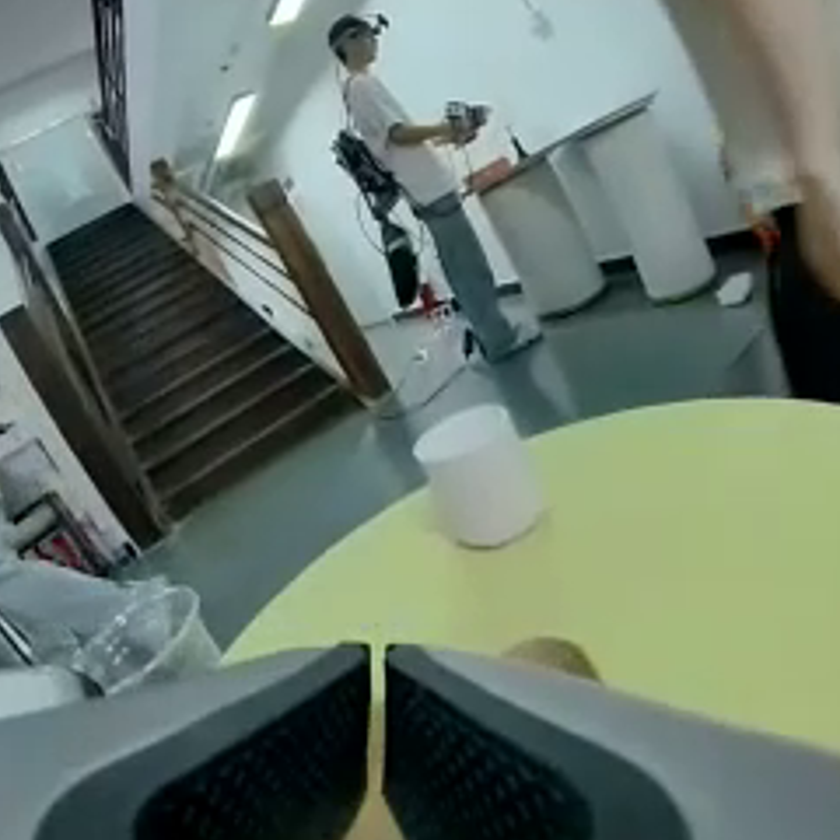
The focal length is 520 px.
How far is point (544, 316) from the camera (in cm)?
248.3
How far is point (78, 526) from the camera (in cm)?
202.4
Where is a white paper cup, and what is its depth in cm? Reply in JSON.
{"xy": [477, 463], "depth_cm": 37.6}
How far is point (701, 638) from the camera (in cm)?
23.5
